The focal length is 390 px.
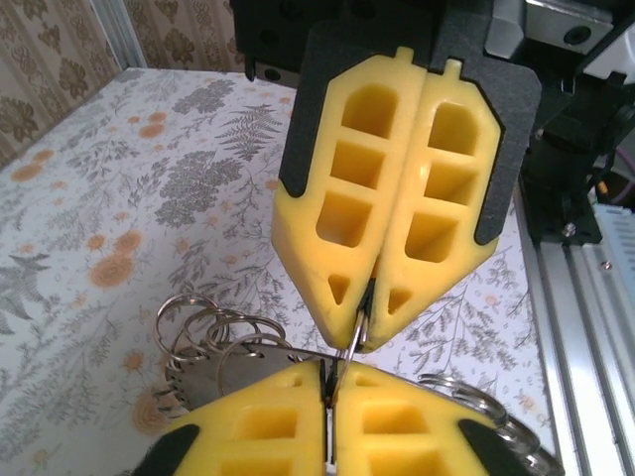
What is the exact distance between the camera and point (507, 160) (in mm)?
84

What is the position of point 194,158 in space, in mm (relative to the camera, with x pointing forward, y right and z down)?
(552, -180, -115)

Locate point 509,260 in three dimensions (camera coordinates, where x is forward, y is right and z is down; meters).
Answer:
(0.402, 0.197, 0.023)

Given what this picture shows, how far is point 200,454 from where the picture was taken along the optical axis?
5.6 centimetres

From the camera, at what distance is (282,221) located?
82mm

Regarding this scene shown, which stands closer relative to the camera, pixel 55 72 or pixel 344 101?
pixel 344 101

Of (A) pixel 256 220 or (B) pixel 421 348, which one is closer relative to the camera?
(B) pixel 421 348

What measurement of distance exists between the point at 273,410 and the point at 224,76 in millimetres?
755

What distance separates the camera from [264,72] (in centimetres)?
13.4

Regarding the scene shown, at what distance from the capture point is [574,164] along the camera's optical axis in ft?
1.37

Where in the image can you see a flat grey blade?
(213,385)

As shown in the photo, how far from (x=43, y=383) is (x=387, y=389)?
0.38 m

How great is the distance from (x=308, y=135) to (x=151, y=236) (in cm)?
41.8

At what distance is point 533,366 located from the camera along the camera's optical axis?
1.067ft

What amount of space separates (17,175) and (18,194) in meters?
0.05

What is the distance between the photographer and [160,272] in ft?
1.36

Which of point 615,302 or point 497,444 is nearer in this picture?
point 497,444

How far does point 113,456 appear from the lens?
293mm

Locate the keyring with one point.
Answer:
(353, 340)
